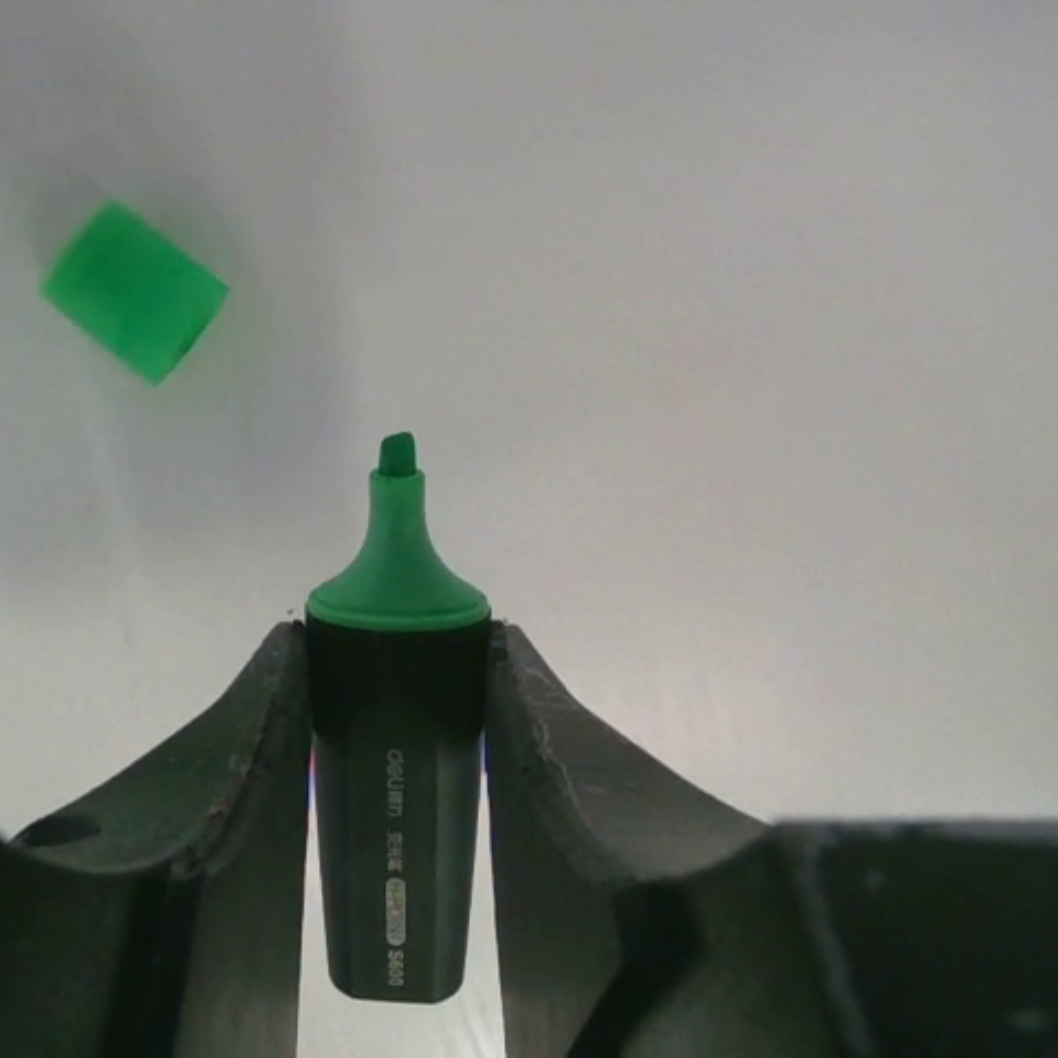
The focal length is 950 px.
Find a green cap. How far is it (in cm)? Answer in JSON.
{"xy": [124, 285], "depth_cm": 19.7}
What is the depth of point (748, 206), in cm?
21.5
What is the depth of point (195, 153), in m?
0.204
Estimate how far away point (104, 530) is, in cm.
21.5
